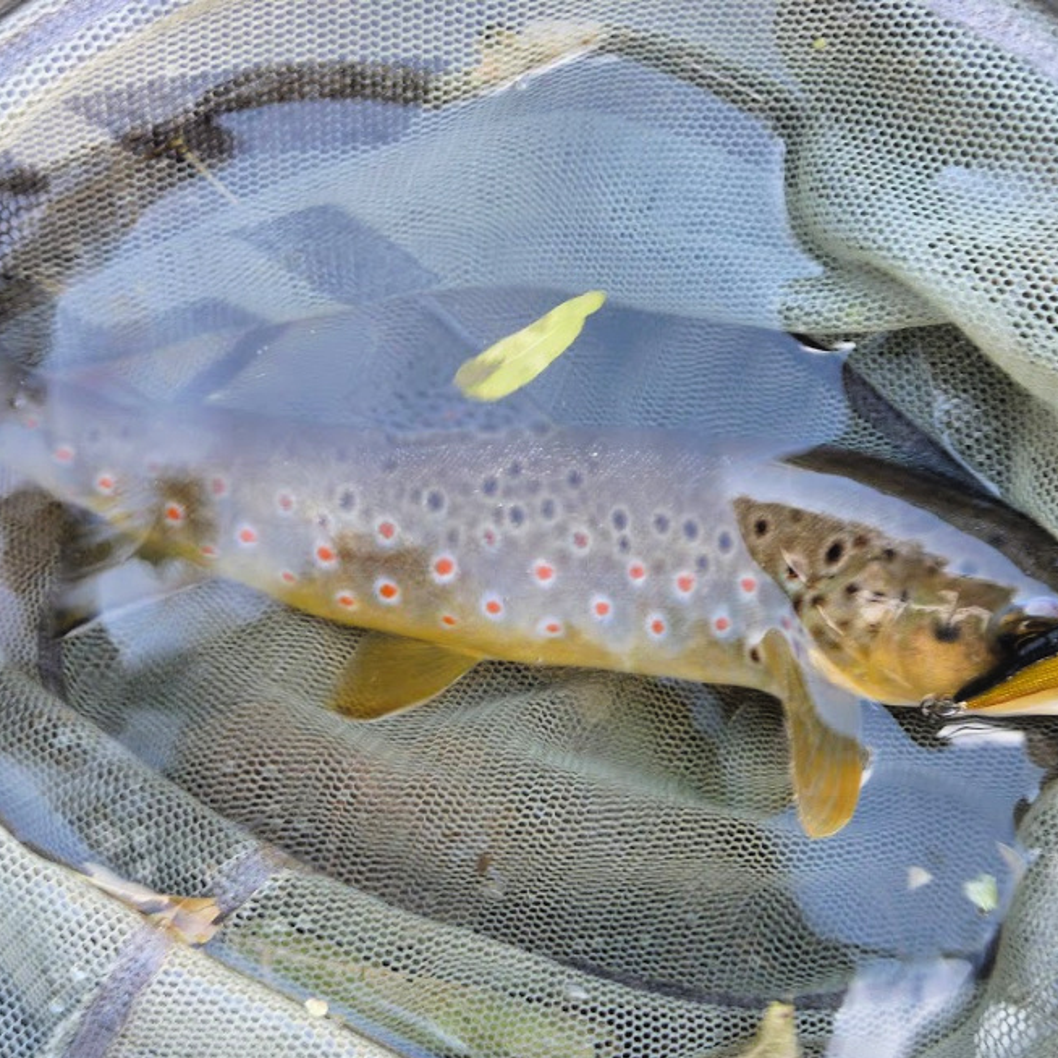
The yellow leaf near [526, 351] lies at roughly 391mm from the camera.
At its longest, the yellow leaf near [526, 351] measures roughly 45mm.
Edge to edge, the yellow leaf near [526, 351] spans 12mm.
